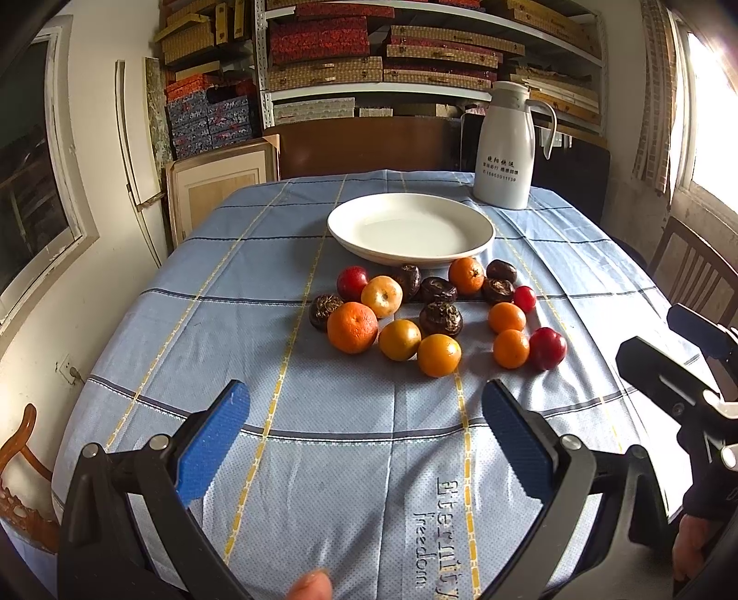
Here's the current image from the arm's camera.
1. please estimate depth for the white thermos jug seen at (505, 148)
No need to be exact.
49 cm
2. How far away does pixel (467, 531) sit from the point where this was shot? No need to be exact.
13 cm
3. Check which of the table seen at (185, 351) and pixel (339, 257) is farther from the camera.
pixel (339, 257)
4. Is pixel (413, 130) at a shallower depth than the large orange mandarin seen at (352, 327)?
no
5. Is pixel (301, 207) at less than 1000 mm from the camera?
yes
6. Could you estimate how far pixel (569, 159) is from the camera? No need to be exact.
109 cm
